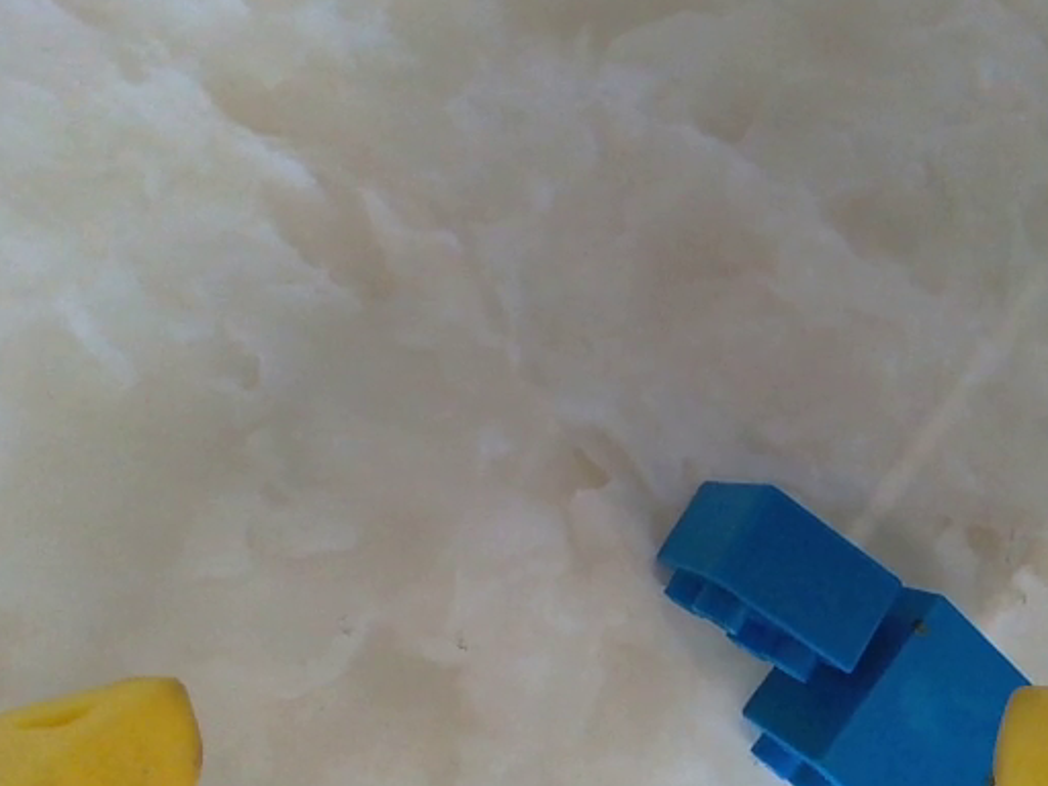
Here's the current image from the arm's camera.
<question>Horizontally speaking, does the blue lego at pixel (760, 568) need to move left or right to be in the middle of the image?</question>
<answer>Left.</answer>
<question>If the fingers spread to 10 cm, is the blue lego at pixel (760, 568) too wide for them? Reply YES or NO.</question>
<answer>NO.</answer>
